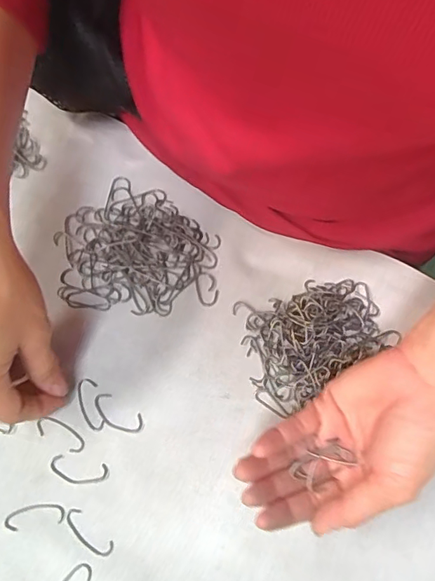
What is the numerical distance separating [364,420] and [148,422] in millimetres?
142

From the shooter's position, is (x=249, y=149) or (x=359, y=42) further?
(x=249, y=149)

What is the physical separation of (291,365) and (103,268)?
0.158 m

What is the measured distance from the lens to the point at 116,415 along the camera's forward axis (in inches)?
12.71

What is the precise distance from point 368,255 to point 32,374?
25.4cm

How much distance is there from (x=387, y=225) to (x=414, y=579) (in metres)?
0.232

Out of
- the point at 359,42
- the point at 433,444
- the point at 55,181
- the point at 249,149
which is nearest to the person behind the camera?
the point at 359,42

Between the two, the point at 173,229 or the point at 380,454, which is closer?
the point at 380,454

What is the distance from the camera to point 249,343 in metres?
0.343

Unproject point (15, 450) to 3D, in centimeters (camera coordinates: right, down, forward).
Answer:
(-13.7, 10.9, 31.4)

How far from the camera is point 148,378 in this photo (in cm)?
33.3

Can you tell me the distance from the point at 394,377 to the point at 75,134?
313mm

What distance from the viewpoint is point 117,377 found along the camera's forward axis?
0.333 m

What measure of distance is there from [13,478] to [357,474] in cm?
22.2

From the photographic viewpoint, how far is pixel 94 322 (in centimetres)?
34.9

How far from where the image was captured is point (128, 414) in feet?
1.060

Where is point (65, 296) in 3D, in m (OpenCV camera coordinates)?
(-0.114, 0.005, 0.357)

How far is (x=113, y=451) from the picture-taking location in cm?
31.3

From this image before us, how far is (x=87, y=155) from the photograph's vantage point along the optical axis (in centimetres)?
40.2

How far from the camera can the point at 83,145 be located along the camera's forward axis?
1.329 feet

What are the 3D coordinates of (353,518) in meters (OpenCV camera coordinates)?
(0.074, 0.124, 0.252)

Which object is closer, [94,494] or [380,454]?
[380,454]

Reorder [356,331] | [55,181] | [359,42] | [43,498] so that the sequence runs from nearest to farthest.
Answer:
[359,42]
[43,498]
[356,331]
[55,181]
